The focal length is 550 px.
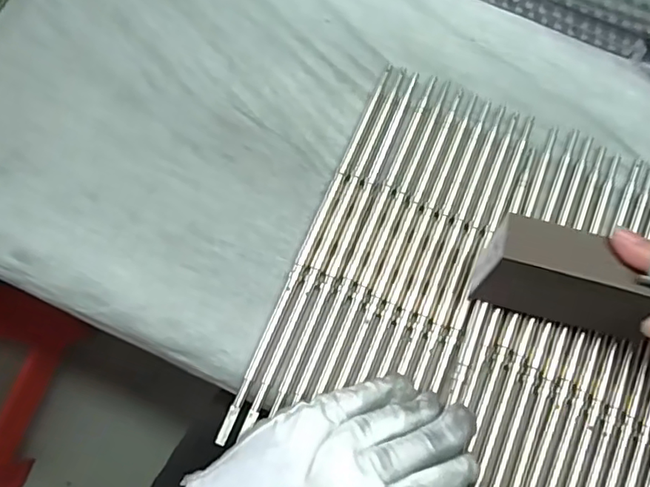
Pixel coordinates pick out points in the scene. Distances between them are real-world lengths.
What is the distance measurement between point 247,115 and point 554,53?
0.219 m

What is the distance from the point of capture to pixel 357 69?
0.382 meters

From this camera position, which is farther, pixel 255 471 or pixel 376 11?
pixel 376 11

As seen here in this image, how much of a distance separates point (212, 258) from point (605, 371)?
243 millimetres

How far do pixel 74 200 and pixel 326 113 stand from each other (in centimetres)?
17.3

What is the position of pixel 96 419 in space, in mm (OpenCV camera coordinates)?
(-489, 376, 1184)

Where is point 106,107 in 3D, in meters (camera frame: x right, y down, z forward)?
(-0.148, -0.092, 0.374)

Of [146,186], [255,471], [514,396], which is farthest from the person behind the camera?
[146,186]

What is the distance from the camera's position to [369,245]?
1.125ft

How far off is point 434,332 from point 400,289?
32 millimetres

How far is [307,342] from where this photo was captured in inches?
12.87

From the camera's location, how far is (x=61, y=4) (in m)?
0.393

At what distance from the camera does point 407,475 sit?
0.274 m

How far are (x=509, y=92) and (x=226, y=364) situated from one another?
0.259m

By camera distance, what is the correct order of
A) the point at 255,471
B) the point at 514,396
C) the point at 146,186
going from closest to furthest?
the point at 255,471
the point at 514,396
the point at 146,186

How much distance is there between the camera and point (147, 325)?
13.12 inches

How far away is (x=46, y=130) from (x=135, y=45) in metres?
0.084

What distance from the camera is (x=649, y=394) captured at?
0.319 m

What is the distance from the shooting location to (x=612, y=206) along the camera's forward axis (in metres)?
0.354

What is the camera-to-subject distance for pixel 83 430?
3.822 feet

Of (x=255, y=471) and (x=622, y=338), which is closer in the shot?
(x=255, y=471)

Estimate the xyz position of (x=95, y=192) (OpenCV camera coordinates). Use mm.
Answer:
(-148, -33, 357)
